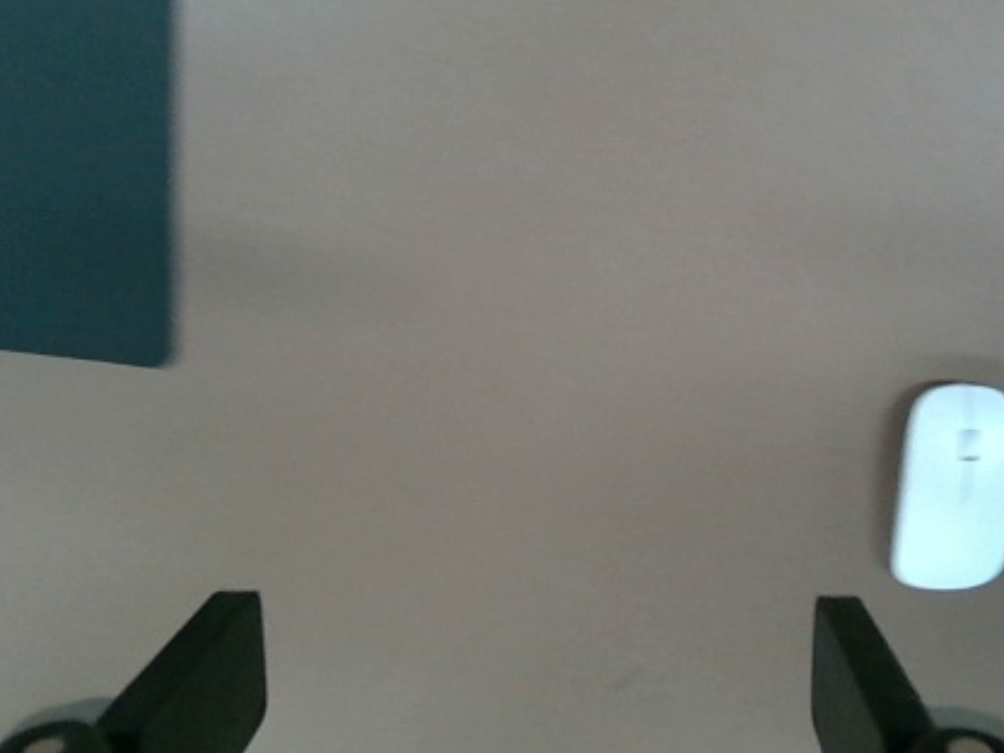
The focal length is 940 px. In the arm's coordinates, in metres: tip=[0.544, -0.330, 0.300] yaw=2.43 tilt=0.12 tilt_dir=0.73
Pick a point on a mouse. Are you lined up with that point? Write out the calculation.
Mouse: at (956, 486)
Spot straight below the gripper: (584, 293)
Error right in the image: about 0.182 m
Error up in the image: about -0.096 m
Image right, in the arm's axes = (cos(yaw), sin(yaw)) = (cos(2.43), sin(2.43)) = (-0.757, 0.653)
Image up, in the arm's axes = (-sin(yaw), cos(yaw)) = (-0.653, -0.757)
Move = error right * image right + error up * image up = 0.182 * (-0.757, 0.653) + (-0.096) * (-0.653, -0.757) = (-0.075, 0.192) m
Target = tip + move = (0.544, -0.330) + (-0.075, 0.192) = (0.469, -0.138) m
Length of the move = sqrt((-0.075)^2 + 0.192^2) = 0.206 m
Lined up (within 0.02 m)? 0.206 >= 0.02, so no
